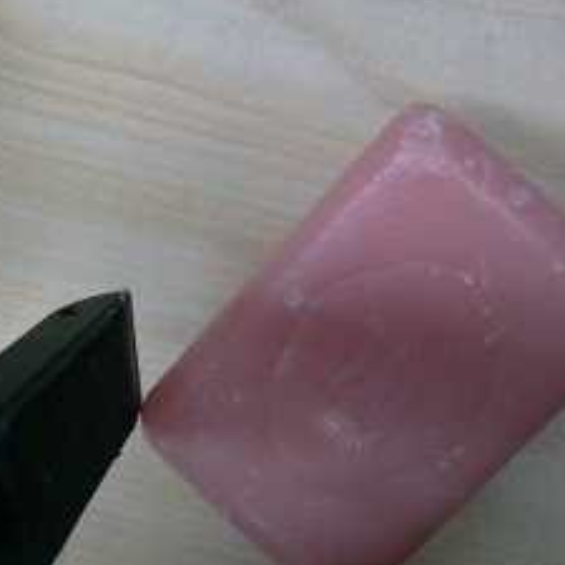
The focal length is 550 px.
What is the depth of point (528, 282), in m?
0.082
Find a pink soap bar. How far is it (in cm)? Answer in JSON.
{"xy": [435, 312], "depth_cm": 8.4}
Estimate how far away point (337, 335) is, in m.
0.086
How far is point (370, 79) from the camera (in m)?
0.112
